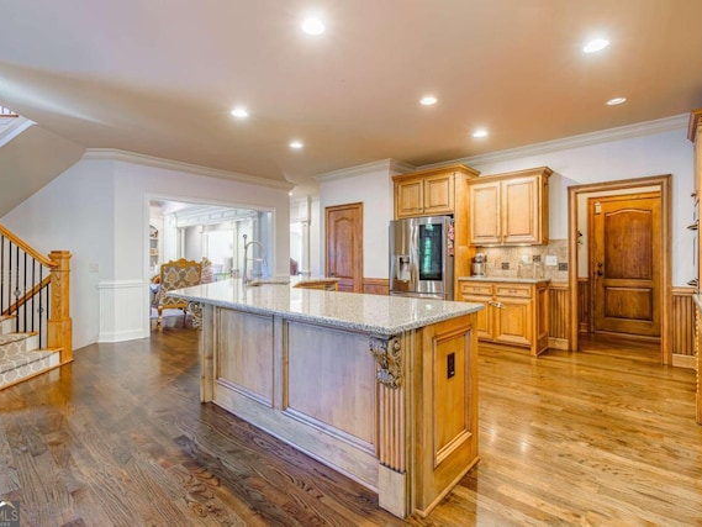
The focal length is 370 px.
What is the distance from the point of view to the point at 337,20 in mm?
2196

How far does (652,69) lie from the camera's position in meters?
2.91

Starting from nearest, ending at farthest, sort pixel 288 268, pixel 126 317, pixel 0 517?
1. pixel 0 517
2. pixel 126 317
3. pixel 288 268

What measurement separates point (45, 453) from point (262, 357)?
4.44 ft

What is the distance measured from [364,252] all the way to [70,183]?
14.2 ft

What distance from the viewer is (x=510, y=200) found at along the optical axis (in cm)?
477

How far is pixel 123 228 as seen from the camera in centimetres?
496

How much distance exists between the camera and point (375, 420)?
1.81m

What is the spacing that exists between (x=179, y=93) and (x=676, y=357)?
5572 millimetres

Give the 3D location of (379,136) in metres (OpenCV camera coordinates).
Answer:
(0.33, -1.50, 4.35)

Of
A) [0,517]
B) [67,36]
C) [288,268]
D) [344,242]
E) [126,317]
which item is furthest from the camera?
[288,268]

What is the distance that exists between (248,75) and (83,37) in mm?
1078

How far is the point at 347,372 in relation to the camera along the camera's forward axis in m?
1.95

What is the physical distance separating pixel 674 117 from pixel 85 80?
557 centimetres

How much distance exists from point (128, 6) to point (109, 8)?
0.37 feet

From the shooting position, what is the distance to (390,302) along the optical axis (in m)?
2.18

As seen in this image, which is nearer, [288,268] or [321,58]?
[321,58]

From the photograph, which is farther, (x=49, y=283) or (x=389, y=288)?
(x=389, y=288)

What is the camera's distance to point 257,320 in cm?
250

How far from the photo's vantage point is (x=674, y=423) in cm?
261

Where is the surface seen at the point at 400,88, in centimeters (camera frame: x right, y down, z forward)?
(41, -148, 310)

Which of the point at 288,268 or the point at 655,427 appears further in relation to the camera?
the point at 288,268

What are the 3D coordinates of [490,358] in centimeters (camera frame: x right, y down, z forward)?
(157, 108, 421)
